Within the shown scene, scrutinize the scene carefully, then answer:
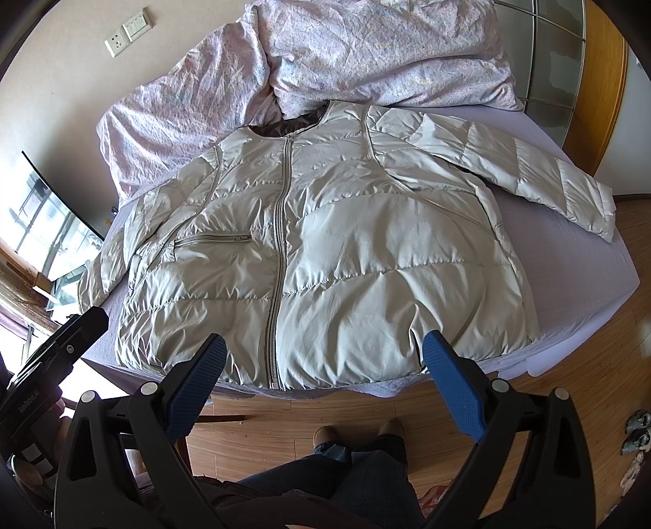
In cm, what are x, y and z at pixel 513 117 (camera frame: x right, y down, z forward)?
(43.6, -33.8, 37.8)

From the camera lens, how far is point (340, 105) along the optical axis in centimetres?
44.1

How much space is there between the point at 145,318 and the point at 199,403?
0.27m

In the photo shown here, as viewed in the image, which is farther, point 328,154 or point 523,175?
point 328,154

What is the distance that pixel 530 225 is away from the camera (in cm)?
24.6

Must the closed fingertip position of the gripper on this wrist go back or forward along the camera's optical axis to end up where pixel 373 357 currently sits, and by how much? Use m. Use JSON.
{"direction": "forward", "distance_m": 0.061}

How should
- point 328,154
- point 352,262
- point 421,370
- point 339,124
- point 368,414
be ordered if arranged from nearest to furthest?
point 421,370 < point 352,262 < point 328,154 < point 339,124 < point 368,414

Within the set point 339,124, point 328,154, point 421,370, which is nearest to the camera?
point 421,370

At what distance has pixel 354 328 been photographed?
20.4cm

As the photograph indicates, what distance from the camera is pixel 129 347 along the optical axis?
24.7 cm

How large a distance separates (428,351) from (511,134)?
51.0 centimetres

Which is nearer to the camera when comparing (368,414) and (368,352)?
(368,352)

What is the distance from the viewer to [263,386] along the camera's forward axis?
217 mm

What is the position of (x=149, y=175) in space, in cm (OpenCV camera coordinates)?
(-48.7, -24.9, 54.2)

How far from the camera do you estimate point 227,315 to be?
0.26 meters

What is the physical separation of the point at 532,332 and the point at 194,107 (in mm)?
710

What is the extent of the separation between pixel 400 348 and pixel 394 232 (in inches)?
4.43

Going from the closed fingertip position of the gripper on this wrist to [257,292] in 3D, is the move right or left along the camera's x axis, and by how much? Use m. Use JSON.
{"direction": "left", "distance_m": 0.074}

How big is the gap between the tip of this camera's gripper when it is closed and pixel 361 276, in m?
0.10

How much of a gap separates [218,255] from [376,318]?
0.690 ft

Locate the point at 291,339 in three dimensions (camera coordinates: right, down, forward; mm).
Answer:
(-30, 67, 219)

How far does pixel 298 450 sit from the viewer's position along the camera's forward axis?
0.79 metres

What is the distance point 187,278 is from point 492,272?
33.6 centimetres

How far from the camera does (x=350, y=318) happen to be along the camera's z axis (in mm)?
209

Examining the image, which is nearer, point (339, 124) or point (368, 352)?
point (368, 352)

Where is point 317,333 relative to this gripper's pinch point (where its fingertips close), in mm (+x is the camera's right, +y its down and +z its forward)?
(-7, 23, 84)

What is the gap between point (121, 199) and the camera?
0.60 m
